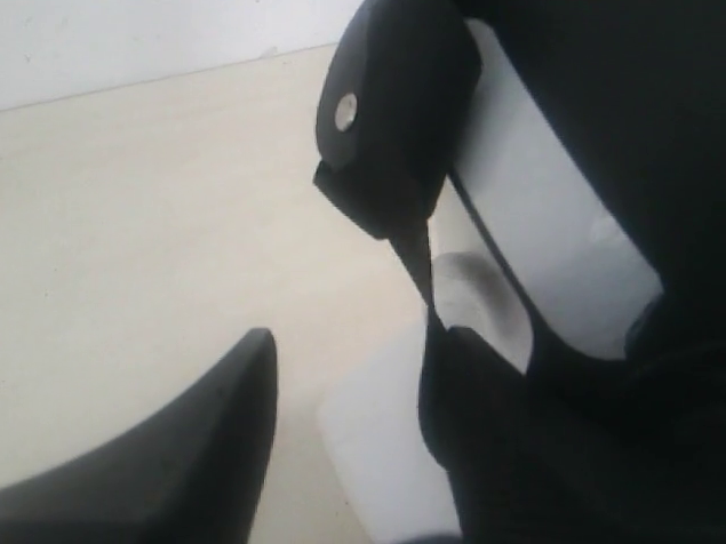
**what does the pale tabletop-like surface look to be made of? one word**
Wood

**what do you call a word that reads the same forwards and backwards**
a palindrome

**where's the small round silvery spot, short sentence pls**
It's on the dark rounded part near the top of the photo.

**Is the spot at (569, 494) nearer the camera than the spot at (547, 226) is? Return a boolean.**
true

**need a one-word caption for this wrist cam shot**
Close-up

